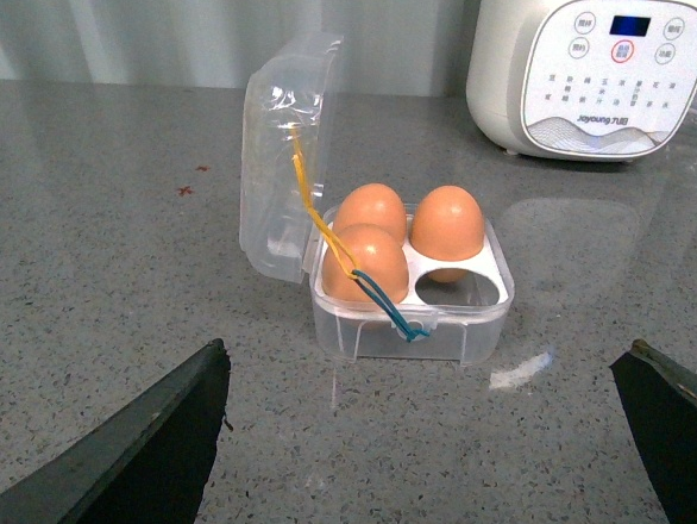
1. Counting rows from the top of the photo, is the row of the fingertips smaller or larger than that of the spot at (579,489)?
smaller
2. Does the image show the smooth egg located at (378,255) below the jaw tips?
no
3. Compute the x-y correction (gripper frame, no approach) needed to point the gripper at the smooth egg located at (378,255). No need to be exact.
1 cm to the left; 4 cm down
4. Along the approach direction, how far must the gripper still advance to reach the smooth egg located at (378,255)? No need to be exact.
11 cm
